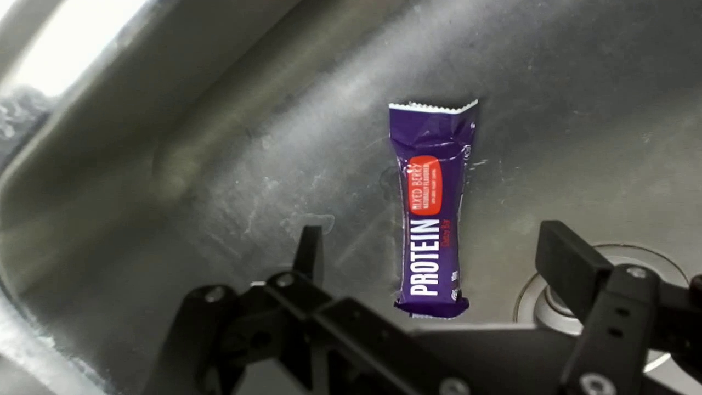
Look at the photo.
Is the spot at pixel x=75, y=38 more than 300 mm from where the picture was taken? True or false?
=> False
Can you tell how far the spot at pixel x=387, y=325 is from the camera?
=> 9.1 cm
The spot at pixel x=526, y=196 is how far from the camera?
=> 24.5 cm
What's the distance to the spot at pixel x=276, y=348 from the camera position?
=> 11.8 cm
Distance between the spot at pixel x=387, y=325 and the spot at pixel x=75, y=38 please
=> 12.5 cm
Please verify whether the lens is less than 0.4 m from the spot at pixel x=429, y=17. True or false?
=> True
